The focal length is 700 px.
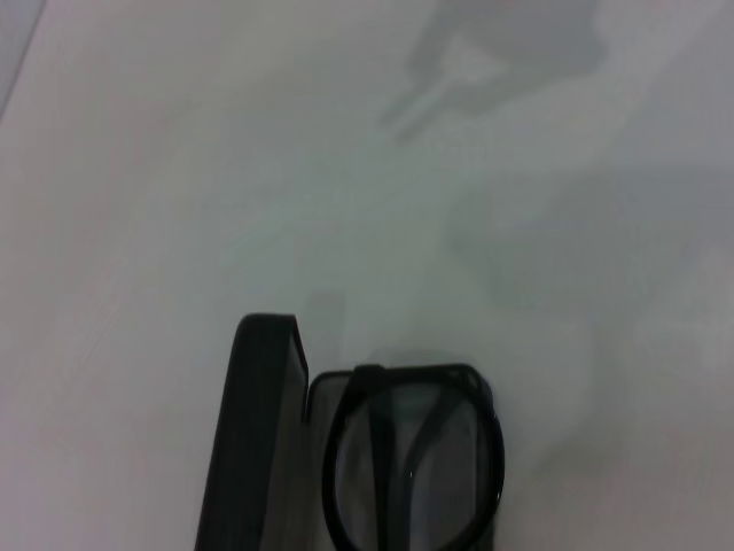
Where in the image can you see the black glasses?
[413, 459]

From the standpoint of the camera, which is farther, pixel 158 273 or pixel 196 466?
pixel 158 273

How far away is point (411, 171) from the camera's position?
0.29 metres

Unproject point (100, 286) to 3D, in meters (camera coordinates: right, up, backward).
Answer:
(-0.127, -0.003, -0.344)

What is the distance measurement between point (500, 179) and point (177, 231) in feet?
0.52

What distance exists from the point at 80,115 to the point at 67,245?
0.09 meters

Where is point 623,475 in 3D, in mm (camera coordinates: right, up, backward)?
(78, -58, -207)

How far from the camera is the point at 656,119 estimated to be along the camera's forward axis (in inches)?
9.84

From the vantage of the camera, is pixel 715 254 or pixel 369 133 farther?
pixel 369 133

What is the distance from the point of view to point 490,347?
0.794 ft

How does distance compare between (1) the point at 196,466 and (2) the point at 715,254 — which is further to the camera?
(1) the point at 196,466

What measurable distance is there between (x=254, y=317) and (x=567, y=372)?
103mm

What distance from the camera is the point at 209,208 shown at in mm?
333

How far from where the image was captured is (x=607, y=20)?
0.908 ft

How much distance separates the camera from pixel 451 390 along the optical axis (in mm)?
220

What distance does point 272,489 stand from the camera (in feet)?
0.60

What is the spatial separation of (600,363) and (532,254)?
0.05m

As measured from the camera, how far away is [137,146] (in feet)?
1.24
